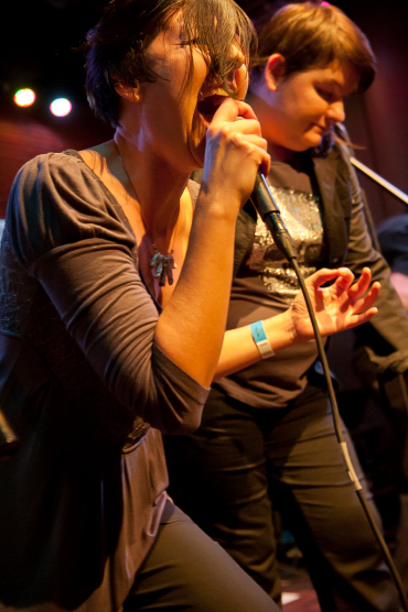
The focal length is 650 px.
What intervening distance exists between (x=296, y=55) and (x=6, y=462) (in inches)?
50.4

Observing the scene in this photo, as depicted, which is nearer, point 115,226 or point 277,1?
point 115,226

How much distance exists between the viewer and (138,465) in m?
1.10

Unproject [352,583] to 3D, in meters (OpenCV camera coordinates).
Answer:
(0.35, 0.65, 1.53)

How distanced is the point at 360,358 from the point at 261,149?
105cm

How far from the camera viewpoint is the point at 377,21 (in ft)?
13.9

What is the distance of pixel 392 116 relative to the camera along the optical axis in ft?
13.8

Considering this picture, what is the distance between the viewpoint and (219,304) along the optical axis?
0.89 metres

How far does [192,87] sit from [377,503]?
354 cm

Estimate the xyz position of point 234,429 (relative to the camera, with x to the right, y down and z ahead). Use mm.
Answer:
(70, 287, 1516)

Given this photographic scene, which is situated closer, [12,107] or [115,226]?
[115,226]

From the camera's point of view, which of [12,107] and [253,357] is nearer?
[253,357]

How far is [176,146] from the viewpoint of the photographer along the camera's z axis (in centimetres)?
104

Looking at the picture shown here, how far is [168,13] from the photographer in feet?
3.45

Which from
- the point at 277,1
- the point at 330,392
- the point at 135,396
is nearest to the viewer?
the point at 135,396

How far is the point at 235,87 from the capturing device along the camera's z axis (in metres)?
1.06

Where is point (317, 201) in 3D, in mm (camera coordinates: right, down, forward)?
(297, -274, 1711)

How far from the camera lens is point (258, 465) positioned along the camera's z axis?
1.56m

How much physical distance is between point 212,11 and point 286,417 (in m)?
0.95

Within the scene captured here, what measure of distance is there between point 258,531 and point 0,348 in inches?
33.3

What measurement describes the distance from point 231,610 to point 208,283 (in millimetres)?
508

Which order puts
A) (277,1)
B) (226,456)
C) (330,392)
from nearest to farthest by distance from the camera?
(330,392), (226,456), (277,1)

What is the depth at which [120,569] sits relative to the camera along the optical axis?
999 millimetres
